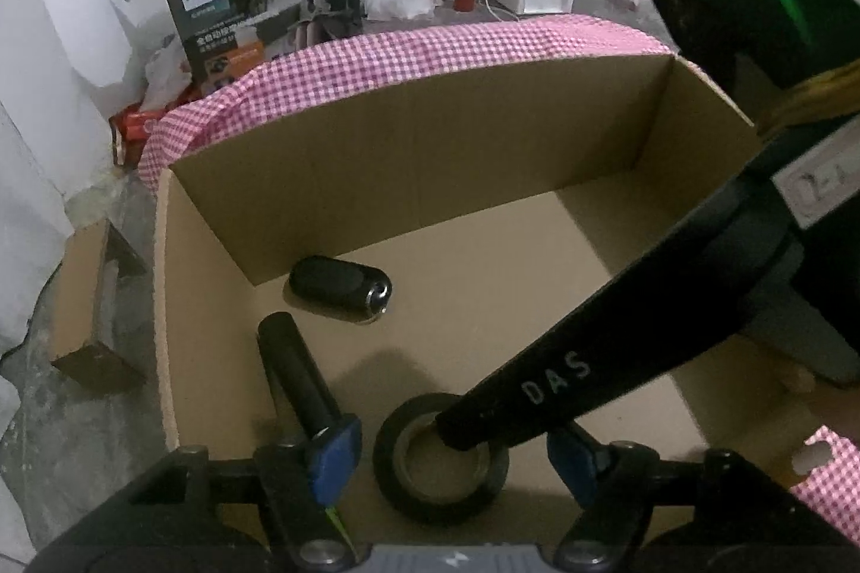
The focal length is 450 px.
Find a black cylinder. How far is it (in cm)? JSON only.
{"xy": [293, 373], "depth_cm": 22.2}
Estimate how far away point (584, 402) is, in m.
0.114
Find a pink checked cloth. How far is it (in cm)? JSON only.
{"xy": [391, 53], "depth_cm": 37.9}
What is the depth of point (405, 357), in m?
0.250
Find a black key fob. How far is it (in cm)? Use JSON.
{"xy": [339, 283], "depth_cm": 25.4}
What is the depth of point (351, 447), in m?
0.135
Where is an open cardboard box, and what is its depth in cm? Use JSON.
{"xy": [426, 151], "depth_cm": 24.7}
